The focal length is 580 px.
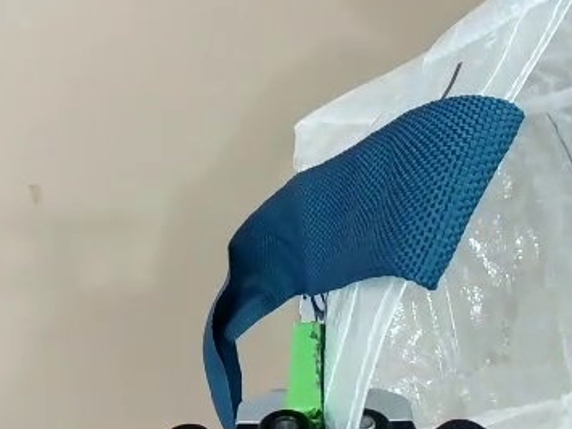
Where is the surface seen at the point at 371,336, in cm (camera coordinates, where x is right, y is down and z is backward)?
(1.7, 2.4, -11.4)

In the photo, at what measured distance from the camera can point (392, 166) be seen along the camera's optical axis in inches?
4.73

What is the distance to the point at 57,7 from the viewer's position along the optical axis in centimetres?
40.3

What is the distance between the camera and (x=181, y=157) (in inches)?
16.08

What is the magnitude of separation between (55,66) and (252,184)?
0.557 ft

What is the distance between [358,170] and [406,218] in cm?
1.9

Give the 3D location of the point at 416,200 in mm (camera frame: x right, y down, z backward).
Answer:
(26, -3, -113)

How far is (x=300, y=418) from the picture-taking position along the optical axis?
112 millimetres

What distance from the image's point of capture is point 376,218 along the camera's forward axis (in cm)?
12.0

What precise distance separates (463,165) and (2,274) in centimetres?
35.4

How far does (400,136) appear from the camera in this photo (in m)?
0.120

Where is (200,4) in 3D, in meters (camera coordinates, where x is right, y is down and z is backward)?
(-0.067, -0.160, -0.425)

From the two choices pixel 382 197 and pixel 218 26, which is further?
pixel 218 26

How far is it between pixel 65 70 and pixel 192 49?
96 millimetres

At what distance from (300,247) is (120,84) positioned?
12.12 inches

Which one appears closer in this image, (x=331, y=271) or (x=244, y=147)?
(x=331, y=271)

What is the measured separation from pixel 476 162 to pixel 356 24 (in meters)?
0.357

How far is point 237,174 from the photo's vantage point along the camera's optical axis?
0.415 meters

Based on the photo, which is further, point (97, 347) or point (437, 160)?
point (97, 347)

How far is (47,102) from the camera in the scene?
393 mm

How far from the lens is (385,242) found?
11.6 centimetres
